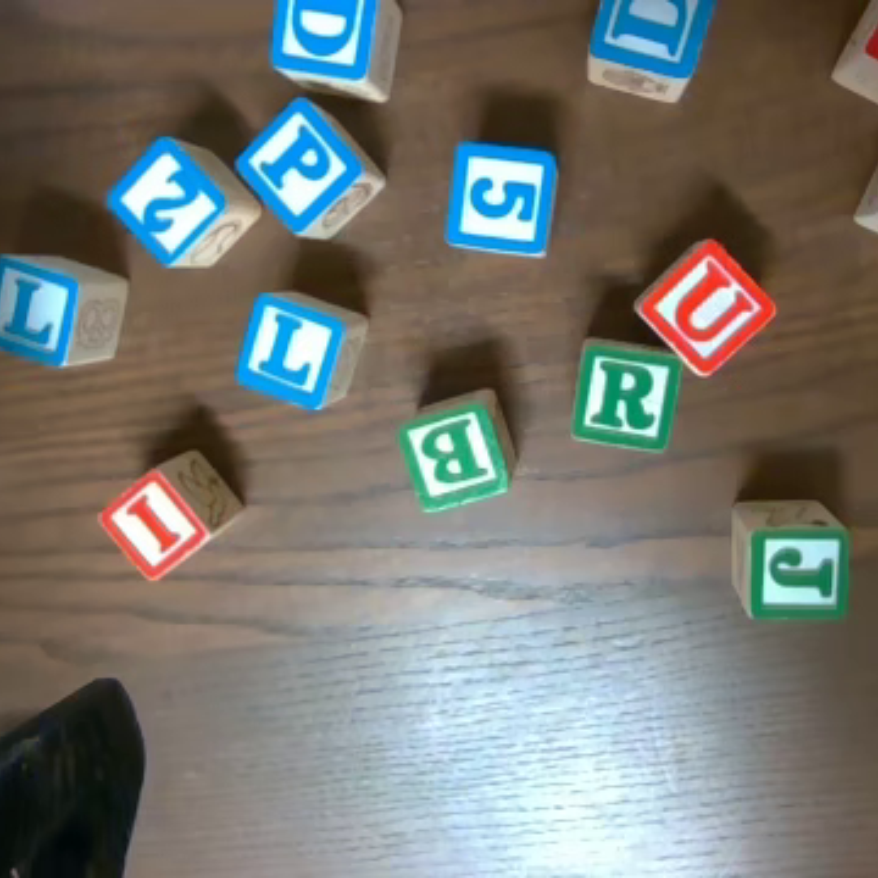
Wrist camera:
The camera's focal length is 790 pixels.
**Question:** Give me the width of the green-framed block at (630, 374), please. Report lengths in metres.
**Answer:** approximately 0.030 metres

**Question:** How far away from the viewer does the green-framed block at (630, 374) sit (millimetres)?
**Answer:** approximately 241 millimetres

